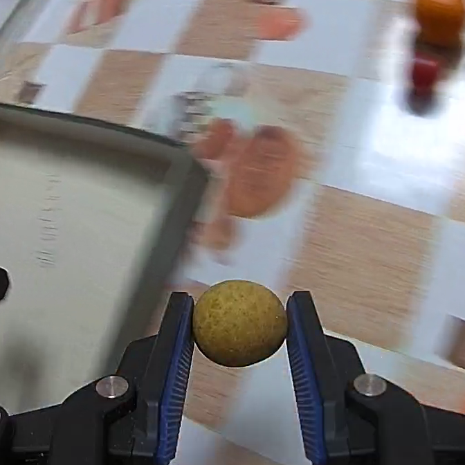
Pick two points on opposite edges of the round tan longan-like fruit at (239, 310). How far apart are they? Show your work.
Actual size: about 2.5 cm
Opposite edges: (239, 279), (239, 368)
Apparent size = 368 - 279 = 89 px
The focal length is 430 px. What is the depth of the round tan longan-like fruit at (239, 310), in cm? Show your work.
Depth = focal length * actual size / apparent size = 430 * 2.5 / 89 = 12.1 cm
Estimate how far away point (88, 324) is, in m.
0.219
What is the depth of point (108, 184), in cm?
24.7
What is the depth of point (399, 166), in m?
0.198
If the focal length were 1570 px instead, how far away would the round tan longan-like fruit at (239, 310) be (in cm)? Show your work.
Depth = focal length * actual size / apparent size = 1570 * 2.5 / 89 = 44.1 cm
